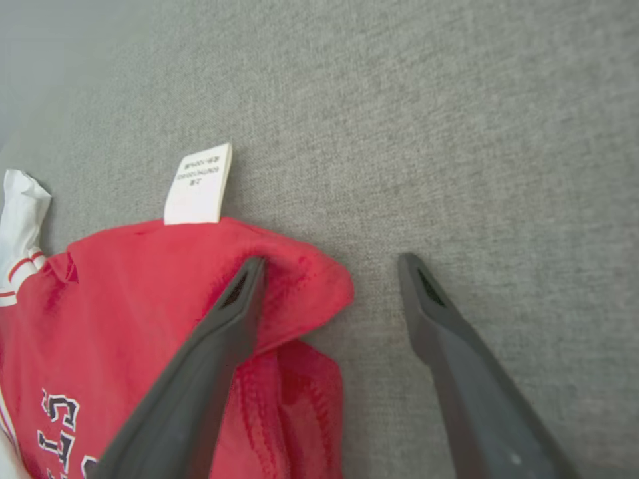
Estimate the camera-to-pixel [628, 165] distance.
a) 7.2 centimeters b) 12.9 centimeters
a) 7.2 centimeters
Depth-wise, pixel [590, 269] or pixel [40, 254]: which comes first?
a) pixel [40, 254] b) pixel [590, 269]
b) pixel [590, 269]
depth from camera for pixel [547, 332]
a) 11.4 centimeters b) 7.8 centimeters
b) 7.8 centimeters
